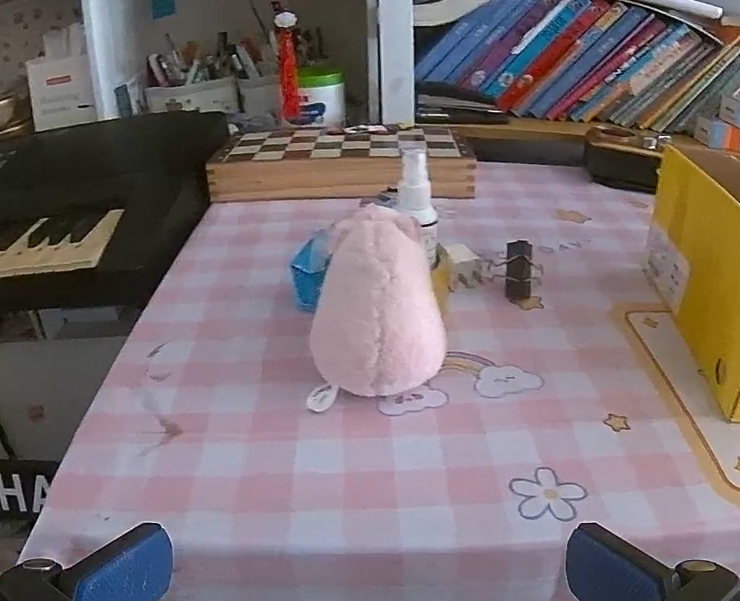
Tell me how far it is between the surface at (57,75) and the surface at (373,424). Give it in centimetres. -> 79.1
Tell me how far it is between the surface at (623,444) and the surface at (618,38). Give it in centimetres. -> 67.8
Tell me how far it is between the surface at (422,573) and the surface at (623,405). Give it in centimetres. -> 16.9
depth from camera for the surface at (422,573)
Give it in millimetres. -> 272
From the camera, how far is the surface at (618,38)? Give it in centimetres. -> 77.3
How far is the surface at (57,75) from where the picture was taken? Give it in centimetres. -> 81.0
